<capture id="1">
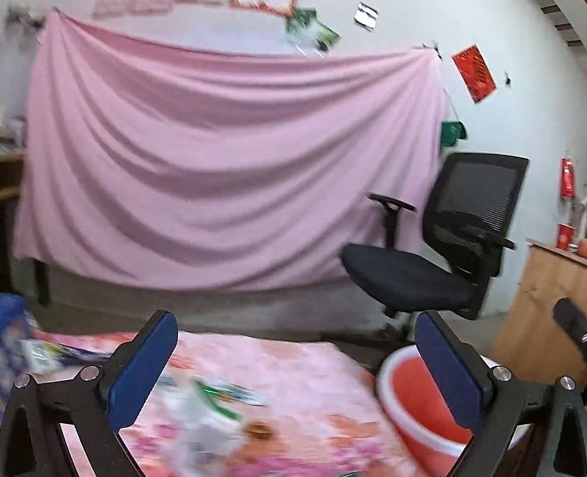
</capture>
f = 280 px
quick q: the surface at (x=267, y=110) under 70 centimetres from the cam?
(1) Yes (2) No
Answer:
(2)
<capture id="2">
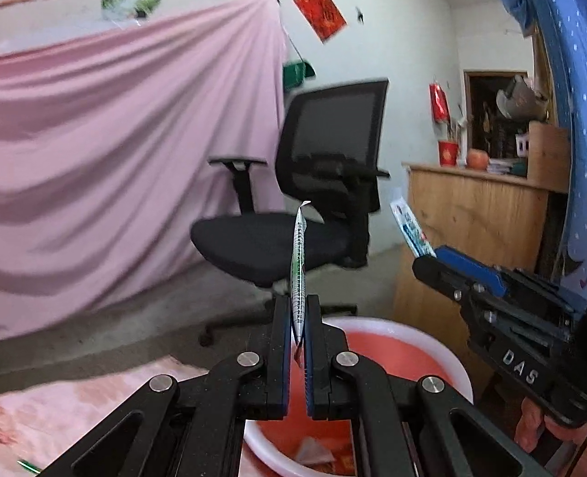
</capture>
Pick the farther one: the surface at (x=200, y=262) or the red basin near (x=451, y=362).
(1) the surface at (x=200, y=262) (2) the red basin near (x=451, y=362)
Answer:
(1)
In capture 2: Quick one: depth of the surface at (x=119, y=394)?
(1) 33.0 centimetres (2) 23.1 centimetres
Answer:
(2)
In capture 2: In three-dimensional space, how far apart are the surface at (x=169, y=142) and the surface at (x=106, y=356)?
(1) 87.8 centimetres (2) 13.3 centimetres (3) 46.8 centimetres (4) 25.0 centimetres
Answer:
(1)
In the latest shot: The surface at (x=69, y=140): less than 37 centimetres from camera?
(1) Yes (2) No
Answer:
(2)
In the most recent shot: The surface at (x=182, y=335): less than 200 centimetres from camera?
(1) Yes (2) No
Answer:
(1)
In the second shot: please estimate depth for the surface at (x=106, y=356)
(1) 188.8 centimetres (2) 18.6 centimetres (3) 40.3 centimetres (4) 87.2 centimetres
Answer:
(4)
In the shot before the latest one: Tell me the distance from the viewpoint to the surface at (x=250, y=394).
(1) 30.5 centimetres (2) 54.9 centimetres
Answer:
(1)
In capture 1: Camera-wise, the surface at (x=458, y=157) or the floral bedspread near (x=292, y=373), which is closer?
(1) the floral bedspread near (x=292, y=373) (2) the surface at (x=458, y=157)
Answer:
(1)
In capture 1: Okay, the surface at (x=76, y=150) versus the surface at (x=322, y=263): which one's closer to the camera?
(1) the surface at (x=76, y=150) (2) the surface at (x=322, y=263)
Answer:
(1)
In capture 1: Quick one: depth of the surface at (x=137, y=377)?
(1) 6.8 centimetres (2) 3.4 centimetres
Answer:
(1)
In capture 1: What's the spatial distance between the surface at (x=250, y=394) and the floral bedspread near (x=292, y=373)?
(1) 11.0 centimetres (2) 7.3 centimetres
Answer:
(2)
